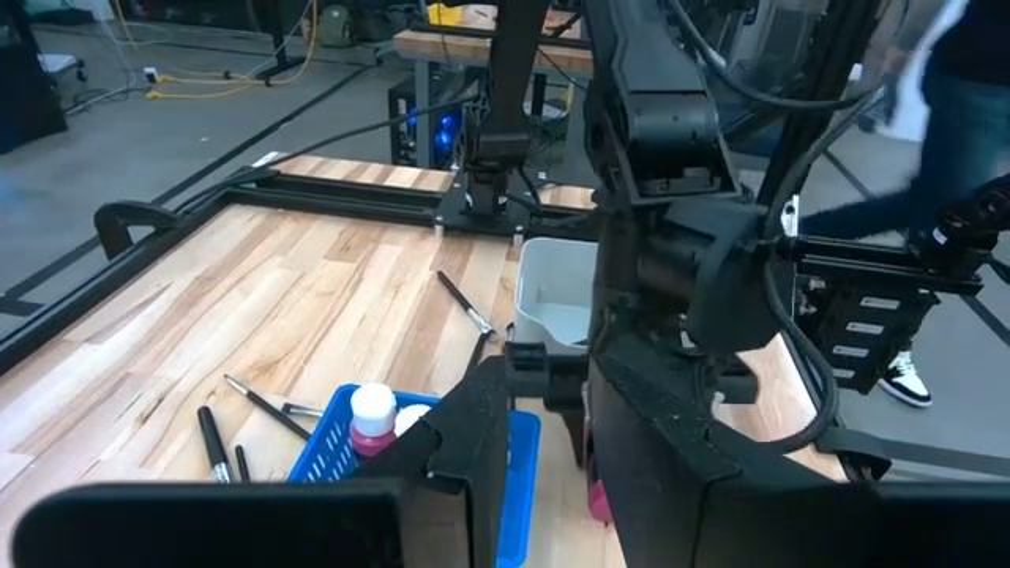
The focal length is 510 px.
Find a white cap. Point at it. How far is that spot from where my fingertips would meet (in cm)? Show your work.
Where the fingertips would meet: pixel (555, 378), depth: about 11.0 cm
White cap: pixel (373, 399), depth: about 31.8 cm
Ahead = object depth - fingertip depth = 31.8 - 11.0 = 20.8 cm
Right of the fingertips: about -9.4 cm
Down from the fingertips: about 5.0 cm
Straight-line distance = sqrt(ahead^2 + right^2 + down^2) = sqrt(20.8^2 + (-9.4)^2 + 5.0^2) = 23.4 cm
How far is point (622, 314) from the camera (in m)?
0.33
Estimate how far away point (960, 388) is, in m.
1.80
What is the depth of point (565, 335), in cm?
53.5
